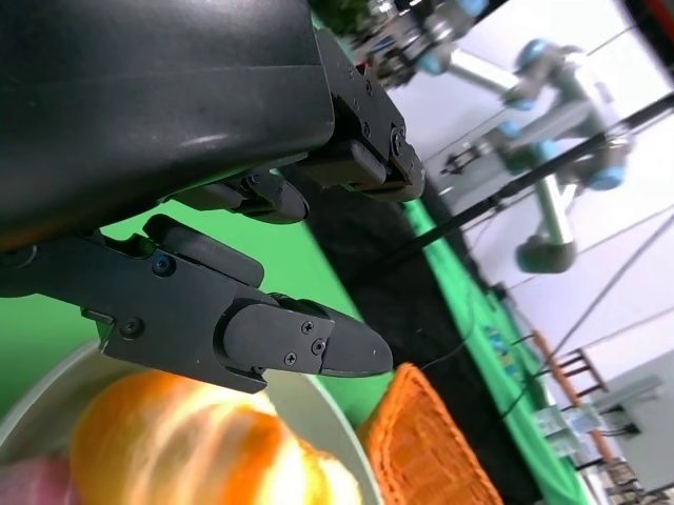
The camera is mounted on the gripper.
Relative to the camera, the spot at pixel (x=622, y=92) sits at a depth of 1.52 m.
Relative to the camera, the spot at pixel (x=504, y=216) sits at a depth of 1.73 m.
Relative to the camera, the spot at pixel (x=434, y=423) sits at a depth of 0.44 m.
Relative to the camera, the spot at pixel (x=615, y=119) sits at a depth of 1.44 m.
Relative to the camera, the spot at pixel (x=483, y=172) sits at a depth of 1.58 m.
Relative to the camera, the spot at pixel (x=448, y=310) sits at a depth of 0.87 m.
